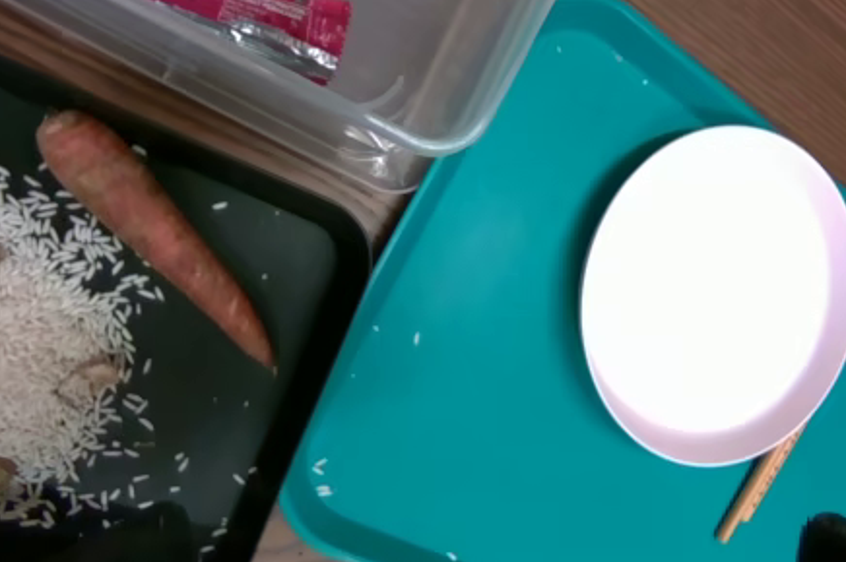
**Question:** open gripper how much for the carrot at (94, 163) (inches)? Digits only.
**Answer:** 0.9

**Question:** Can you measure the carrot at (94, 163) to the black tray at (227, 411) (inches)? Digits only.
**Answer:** 4.6

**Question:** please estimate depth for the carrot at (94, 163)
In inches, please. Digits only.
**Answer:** 9.2

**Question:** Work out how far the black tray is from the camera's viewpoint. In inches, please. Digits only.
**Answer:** 11.1

